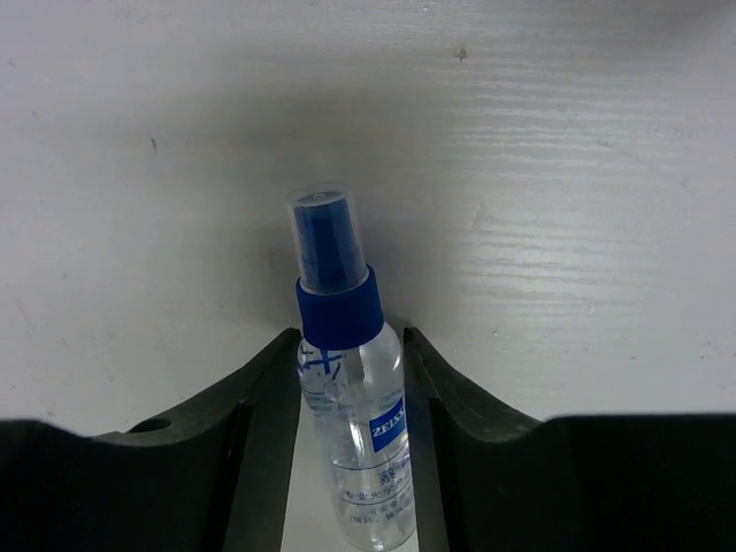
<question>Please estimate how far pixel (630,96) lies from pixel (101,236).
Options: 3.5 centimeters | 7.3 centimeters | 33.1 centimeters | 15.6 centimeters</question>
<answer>15.6 centimeters</answer>
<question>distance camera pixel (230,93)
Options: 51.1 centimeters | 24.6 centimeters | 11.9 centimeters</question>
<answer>11.9 centimeters</answer>
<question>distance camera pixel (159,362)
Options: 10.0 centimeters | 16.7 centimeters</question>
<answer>16.7 centimeters</answer>
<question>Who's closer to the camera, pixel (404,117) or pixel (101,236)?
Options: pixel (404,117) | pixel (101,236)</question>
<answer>pixel (404,117)</answer>
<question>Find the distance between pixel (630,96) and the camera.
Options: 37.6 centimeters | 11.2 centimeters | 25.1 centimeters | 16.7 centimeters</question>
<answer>11.2 centimeters</answer>
